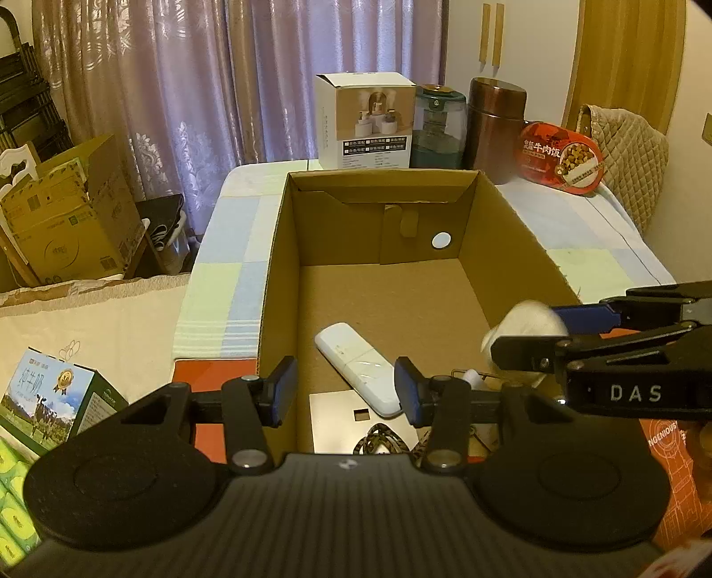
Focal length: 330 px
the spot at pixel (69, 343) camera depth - 0.62 meters
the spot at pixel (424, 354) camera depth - 0.31 meters
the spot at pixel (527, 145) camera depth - 0.55 meters
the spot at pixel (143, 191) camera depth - 1.40 meters
